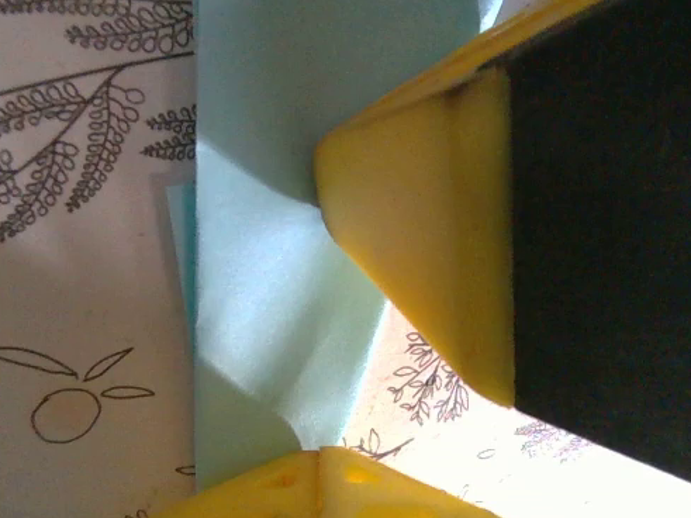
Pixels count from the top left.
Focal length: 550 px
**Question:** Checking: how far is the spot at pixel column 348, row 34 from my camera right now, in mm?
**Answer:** 80 mm.

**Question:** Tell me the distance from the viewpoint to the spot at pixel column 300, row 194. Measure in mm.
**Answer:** 81 mm.

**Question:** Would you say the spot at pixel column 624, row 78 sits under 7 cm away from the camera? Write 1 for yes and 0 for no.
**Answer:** 1

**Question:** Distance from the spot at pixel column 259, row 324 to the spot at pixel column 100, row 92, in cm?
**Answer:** 3.8 cm.

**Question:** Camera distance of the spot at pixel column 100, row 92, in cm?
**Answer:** 6.7 cm.

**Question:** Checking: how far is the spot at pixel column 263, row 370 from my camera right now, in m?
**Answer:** 0.084 m.

